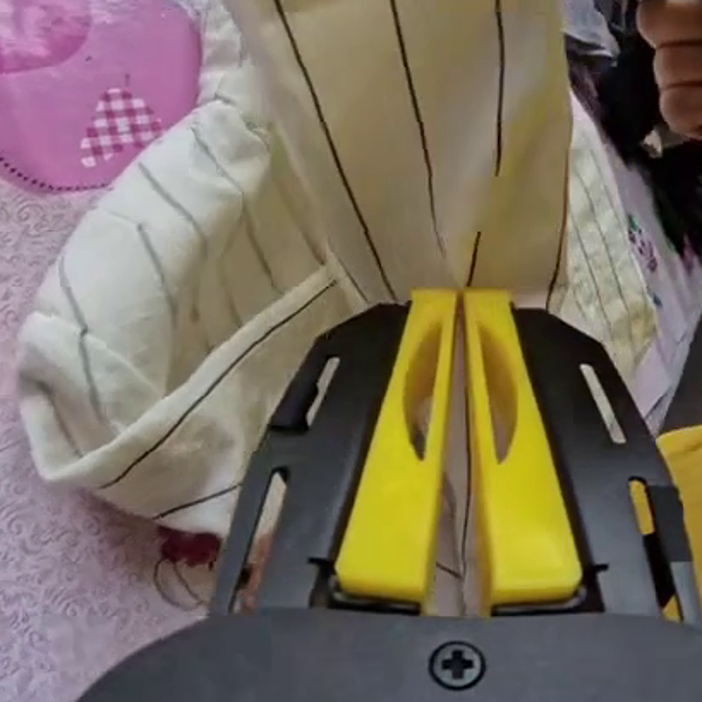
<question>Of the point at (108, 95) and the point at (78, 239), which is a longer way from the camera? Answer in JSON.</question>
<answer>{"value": "point at (108, 95)"}</answer>
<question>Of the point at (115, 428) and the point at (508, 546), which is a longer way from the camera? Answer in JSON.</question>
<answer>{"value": "point at (115, 428)"}</answer>
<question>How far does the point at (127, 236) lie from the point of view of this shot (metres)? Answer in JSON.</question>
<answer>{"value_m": 0.15}</answer>
